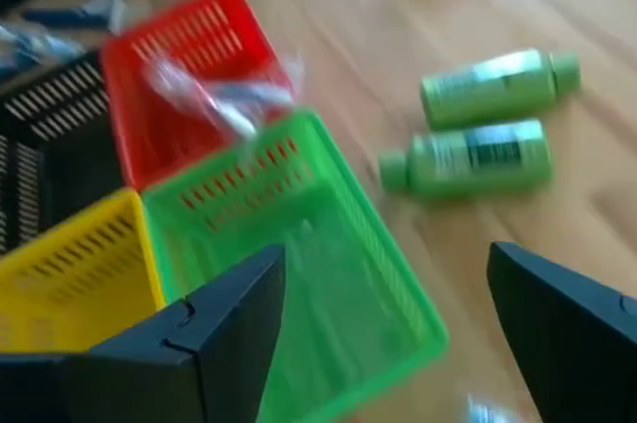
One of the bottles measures 39 millimetres across.
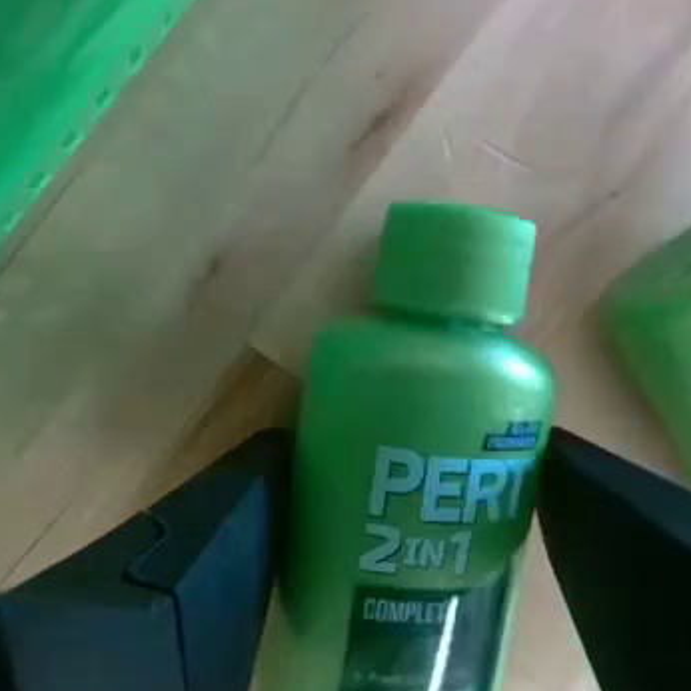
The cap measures 15 millimetres across.
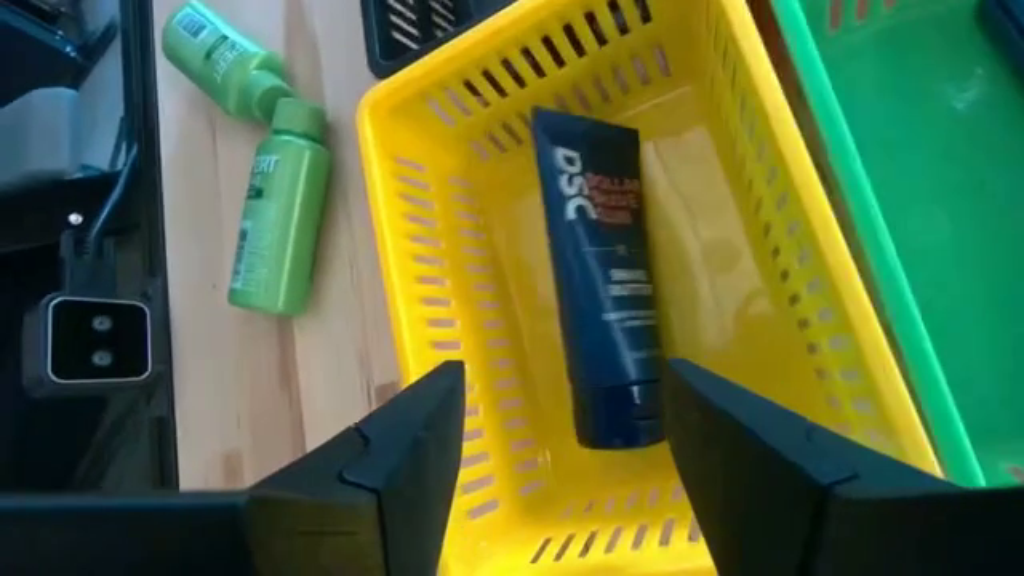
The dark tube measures 29 millimetres across.
